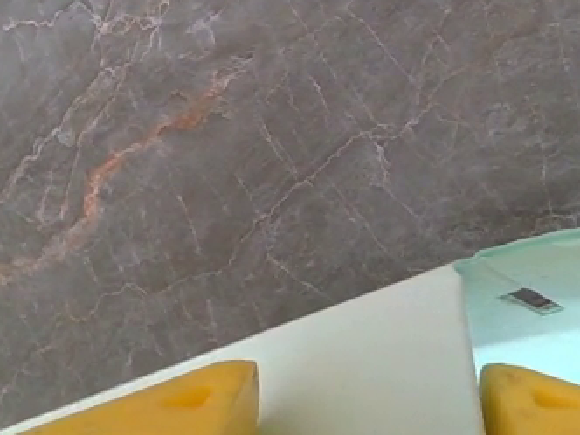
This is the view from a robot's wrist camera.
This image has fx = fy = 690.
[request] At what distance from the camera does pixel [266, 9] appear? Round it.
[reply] 8 inches
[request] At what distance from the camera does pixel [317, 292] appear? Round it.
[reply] 9 inches
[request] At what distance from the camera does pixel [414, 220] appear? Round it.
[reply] 8 inches
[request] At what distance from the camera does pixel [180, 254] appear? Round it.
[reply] 10 inches
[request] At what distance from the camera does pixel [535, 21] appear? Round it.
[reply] 7 inches
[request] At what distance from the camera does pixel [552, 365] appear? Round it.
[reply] 7 inches
